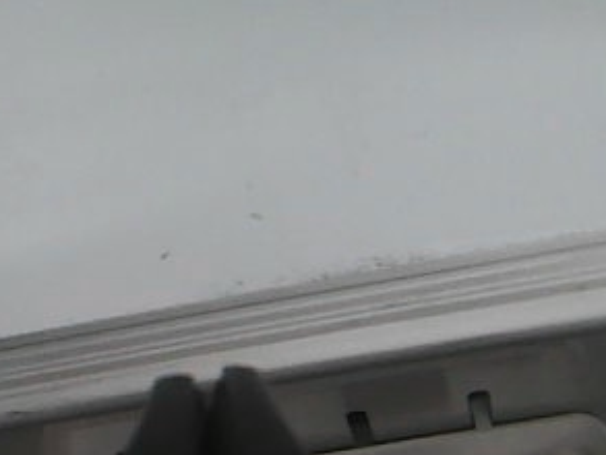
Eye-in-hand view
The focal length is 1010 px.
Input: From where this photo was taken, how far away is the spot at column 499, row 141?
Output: 214 mm
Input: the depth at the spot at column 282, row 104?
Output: 218 mm
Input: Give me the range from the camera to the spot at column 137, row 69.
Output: 220 mm
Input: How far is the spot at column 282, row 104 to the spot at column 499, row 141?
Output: 46 mm
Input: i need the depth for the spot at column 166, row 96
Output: 220 mm
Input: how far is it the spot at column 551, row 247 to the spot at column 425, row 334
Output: 31 mm
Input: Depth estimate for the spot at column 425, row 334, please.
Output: 215 mm
